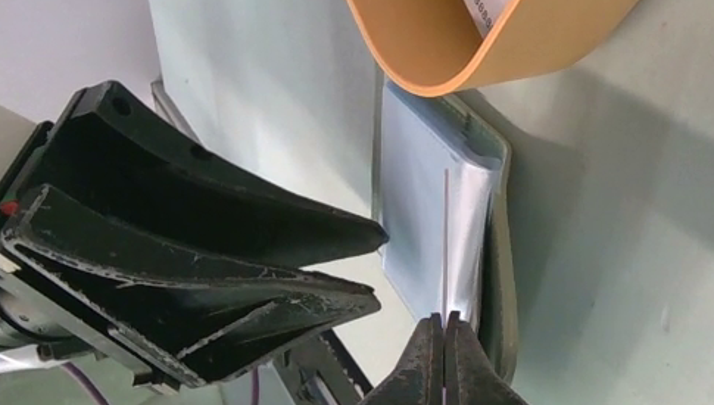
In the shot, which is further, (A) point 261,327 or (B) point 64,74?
(B) point 64,74

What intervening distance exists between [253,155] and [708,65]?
0.372m

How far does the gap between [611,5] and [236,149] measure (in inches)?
16.18

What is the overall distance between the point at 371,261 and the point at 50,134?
14.9 centimetres

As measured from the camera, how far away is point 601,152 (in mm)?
163

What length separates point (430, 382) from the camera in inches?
3.93

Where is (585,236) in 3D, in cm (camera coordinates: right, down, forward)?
(6.6, 1.0, 17.6)

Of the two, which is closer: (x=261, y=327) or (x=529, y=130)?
(x=529, y=130)

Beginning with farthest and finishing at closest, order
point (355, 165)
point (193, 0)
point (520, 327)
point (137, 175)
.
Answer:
point (193, 0) → point (355, 165) → point (137, 175) → point (520, 327)

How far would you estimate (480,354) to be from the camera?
0.370ft

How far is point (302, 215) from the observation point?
0.266 meters

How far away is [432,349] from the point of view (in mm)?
117

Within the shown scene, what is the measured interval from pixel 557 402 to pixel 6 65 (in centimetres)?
67.6

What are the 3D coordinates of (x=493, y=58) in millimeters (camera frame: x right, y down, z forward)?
(28, -30, 131)

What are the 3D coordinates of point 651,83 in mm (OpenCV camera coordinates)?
(69, -28, 144)

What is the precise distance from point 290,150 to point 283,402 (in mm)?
262

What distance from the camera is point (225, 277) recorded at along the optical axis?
231 millimetres

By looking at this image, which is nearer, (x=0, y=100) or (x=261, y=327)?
(x=261, y=327)

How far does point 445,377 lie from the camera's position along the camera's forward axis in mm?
103

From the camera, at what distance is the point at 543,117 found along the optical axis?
181mm

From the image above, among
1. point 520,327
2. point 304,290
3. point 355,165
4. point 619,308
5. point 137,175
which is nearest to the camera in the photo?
point 619,308

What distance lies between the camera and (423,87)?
154 mm

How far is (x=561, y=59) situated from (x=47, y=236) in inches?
6.38
